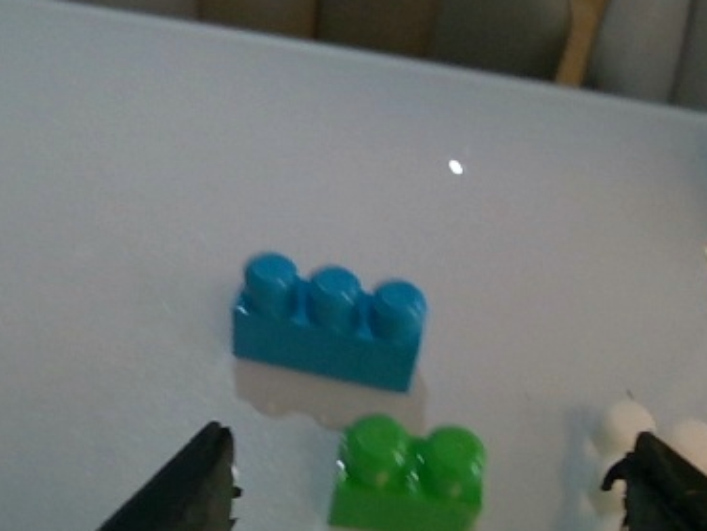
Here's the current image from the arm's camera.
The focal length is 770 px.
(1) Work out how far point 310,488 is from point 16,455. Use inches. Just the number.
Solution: 5.5
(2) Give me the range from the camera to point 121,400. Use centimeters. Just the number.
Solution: 38.4
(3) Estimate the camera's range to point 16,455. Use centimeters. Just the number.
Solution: 35.6
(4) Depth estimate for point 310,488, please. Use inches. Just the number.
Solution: 14.1
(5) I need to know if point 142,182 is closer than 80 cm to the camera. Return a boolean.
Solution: True
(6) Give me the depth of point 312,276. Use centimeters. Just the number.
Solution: 37.2
